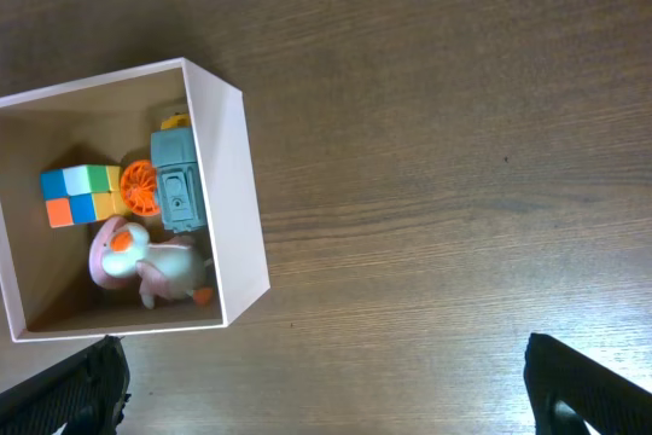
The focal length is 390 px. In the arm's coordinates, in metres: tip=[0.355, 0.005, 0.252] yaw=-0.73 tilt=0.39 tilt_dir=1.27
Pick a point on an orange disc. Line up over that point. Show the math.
Orange disc: pixel (138, 179)
Going straight down, the gripper lands at: (366, 234)
Error right in the image ~ -0.206 m
Error up in the image ~ 0.048 m
Image right, in the arm's axes = (cos(yaw), sin(yaw)) = (cos(-0.73), sin(-0.73)) = (0.745, -0.667)
Image up, in the arm's axes = (-sin(yaw), cos(yaw)) = (0.667, 0.745)
Move = error right * image right + error up * image up = -0.206 * (0.745, -0.667) + 0.048 * (0.667, 0.745) = (-0.121, 0.173) m
Goal = tip + move = (0.355, 0.005) + (-0.121, 0.173) = (0.234, 0.178) m
Length of the move = sqrt((-0.121)**2 + 0.173**2) = 0.211 m
Lined up before moving (within 0.02 m)? 0.211 >= 0.02, so no
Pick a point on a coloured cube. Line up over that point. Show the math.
Coloured cube: pixel (59, 212)
Going straight down, the gripper lands at: (366, 234)
Error right in the image ~ -0.270 m
Error up in the image ~ 0.018 m
Image right, in the arm's axes = (cos(yaw), sin(yaw)) = (cos(-0.73), sin(-0.73)) = (0.745, -0.667)
Image up, in the arm's axes = (-sin(yaw), cos(yaw)) = (0.667, 0.745)
Move = error right * image right + error up * image up = -0.270 * (0.745, -0.667) + 0.018 * (0.667, 0.745) = (-0.189, 0.194) m
Goal = tip + move = (0.355, 0.005) + (-0.189, 0.194) = (0.166, 0.199) m
Length of the move = sqrt((-0.189)**2 + 0.194**2) = 0.271 m
Lined up before moving (within 0.02 m)? 0.271 >= 0.02, so no
